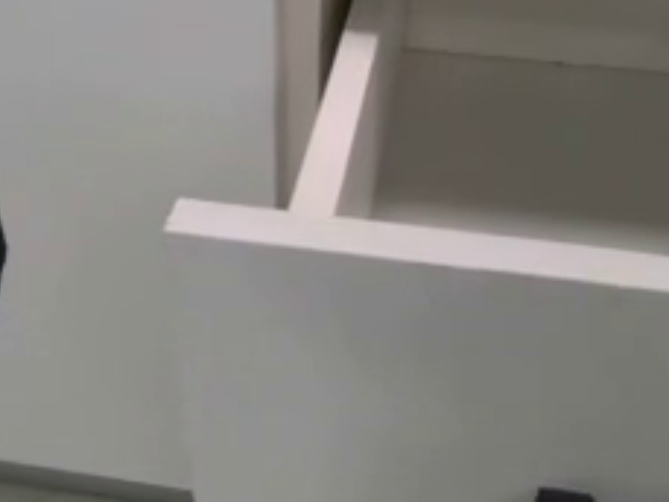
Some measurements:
(1) Is the spot at (21,450) farther from the camera than the spot at (238,392), or is it the other way around?
Solution: The spot at (21,450).
(2) Quick check: how far is the spot at (425,439) from the spot at (278,310)?
Solution: About 79 mm.
(3) Which sits closer to the camera, the spot at (425,439) or the spot at (138,208), in this frame?
Solution: The spot at (425,439).
(4) When you look at this picture and think about how far things are from the camera, which would you say is nearer, the spot at (422,500) or the spot at (278,310)?
Solution: The spot at (278,310).
(5) What depth does the camera see the spot at (451,278) at?
Solution: About 298 mm.
